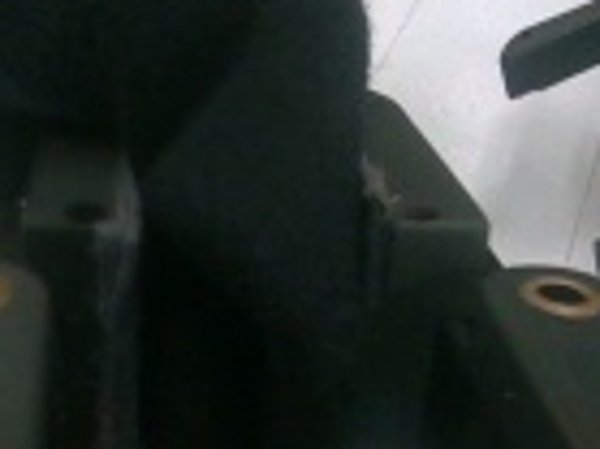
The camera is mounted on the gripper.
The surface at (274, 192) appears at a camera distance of 9.0 centimeters.
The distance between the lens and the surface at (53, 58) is 9.5 centimeters.
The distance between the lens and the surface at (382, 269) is 9.2 centimeters.
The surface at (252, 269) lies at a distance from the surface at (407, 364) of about 1.9 centimeters.
